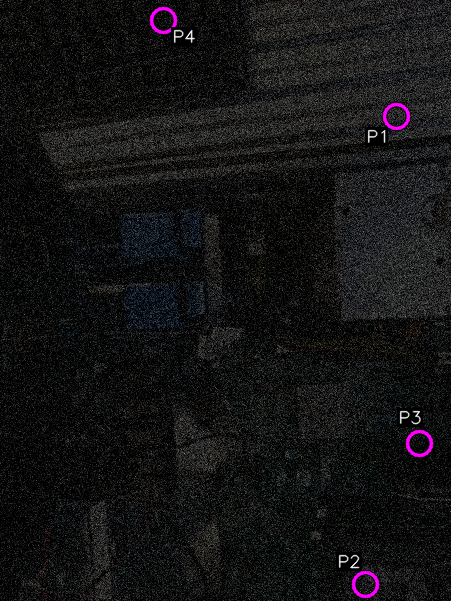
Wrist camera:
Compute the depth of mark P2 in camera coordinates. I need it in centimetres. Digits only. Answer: 30.4
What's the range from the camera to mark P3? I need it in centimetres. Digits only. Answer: 29.6
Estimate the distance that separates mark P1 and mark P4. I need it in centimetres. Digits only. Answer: 20.7
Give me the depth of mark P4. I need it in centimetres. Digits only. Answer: 29.2
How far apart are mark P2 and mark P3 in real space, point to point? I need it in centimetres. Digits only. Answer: 12.8
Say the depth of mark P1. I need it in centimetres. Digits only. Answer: 30.9
